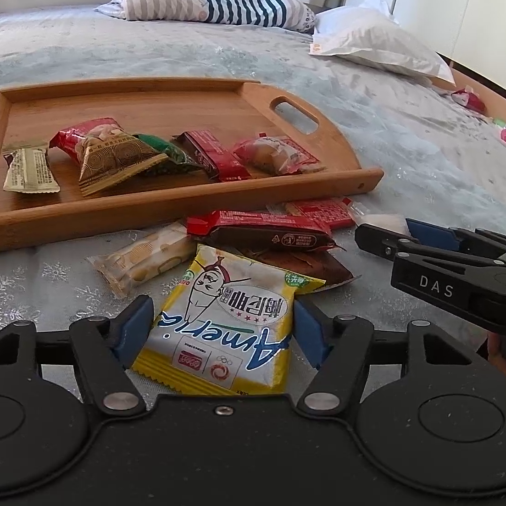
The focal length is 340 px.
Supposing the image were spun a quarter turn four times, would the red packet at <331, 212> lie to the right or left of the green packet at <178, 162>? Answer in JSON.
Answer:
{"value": "right"}
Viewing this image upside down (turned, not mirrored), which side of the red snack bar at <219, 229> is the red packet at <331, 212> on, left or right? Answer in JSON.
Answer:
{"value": "left"}
